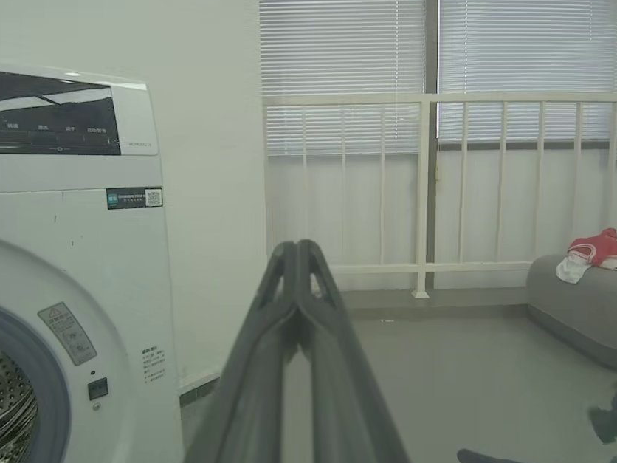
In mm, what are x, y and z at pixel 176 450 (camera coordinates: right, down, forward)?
(-187, 311, 514)

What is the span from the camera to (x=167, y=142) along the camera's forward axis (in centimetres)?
100.0

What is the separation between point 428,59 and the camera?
1676mm

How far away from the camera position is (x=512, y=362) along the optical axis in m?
1.347

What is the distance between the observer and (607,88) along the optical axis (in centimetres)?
167.0

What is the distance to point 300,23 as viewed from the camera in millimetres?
1680

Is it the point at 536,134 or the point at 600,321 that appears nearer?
the point at 600,321

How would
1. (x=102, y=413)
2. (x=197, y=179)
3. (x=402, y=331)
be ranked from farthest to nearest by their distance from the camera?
(x=402, y=331) > (x=197, y=179) > (x=102, y=413)

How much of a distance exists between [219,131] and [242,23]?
0.363 m

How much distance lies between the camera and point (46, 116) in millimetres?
383

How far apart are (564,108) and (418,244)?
95.1cm

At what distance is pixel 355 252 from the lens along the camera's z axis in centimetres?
196.9

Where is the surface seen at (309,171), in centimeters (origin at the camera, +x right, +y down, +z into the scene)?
(0.4, -31.0, 187.1)

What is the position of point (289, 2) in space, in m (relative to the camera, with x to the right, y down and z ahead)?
(-0.089, -1.069, 1.660)

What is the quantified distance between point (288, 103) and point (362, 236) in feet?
2.571

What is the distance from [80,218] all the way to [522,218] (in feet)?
6.394

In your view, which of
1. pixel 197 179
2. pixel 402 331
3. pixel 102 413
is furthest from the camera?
pixel 402 331

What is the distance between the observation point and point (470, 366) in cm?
132.9

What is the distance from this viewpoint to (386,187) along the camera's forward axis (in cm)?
187.0

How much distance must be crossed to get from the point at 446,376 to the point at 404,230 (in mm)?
830

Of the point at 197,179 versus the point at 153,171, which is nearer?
the point at 153,171

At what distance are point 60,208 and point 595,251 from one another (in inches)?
64.25

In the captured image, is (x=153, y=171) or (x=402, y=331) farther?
(x=402, y=331)
